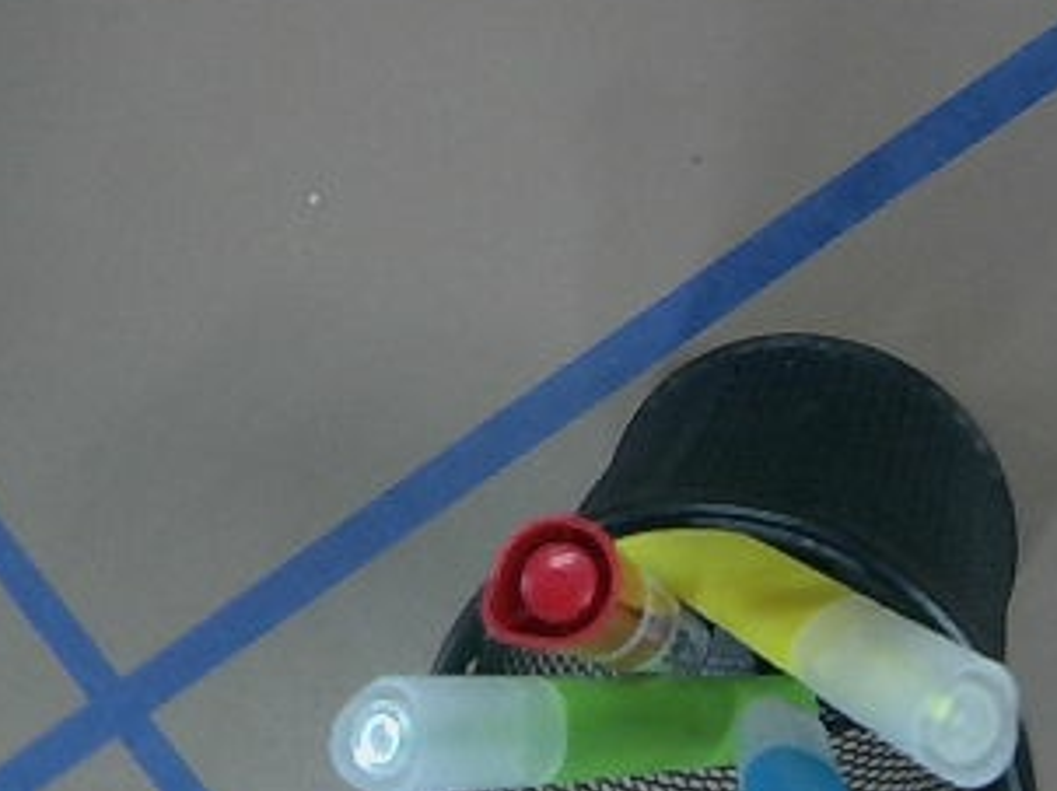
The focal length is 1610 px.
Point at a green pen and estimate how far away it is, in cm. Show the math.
Location: (439, 740)
Edges: (572, 680), (572, 782)
Span in the image = 782 - 680 = 102 px
Physical span ≈ 1.2 cm
Distance from the camera = focal length × physical span / span in the image = 1610 × 1.2 / 102 = 18.9 cm
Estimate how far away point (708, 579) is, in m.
0.224
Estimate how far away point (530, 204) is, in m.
0.339
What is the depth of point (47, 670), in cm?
37.9
